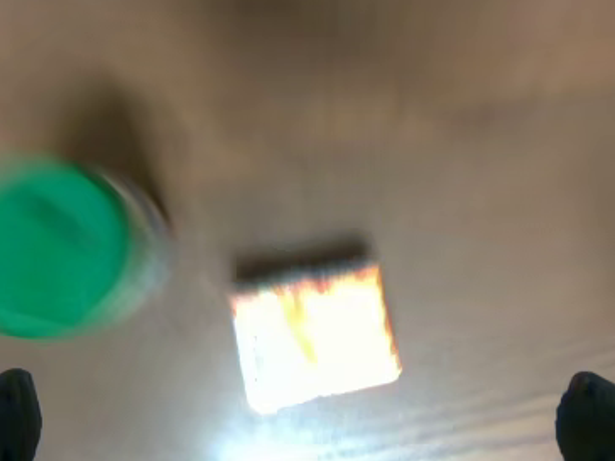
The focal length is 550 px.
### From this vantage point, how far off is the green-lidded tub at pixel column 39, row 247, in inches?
About 7.8 inches.

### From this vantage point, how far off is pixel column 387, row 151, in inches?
About 11.2 inches.

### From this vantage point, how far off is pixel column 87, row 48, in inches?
About 10.9 inches.

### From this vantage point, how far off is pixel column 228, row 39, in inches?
About 11.0 inches.

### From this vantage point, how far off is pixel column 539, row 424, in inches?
About 11.4 inches.

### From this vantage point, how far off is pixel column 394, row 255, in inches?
About 11.2 inches.

